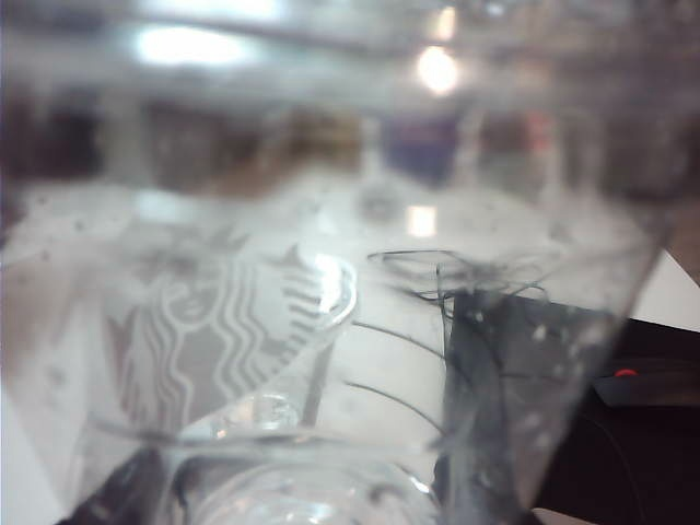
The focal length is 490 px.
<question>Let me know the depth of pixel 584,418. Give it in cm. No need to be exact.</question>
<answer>36</answer>
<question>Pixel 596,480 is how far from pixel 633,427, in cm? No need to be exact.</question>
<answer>7</answer>
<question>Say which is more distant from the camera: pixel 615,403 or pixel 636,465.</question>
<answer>pixel 615,403</answer>
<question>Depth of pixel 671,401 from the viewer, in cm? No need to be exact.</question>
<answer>36</answer>
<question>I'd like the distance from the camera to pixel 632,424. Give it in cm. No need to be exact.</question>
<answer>36</answer>
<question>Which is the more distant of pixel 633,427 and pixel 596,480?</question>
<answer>pixel 633,427</answer>
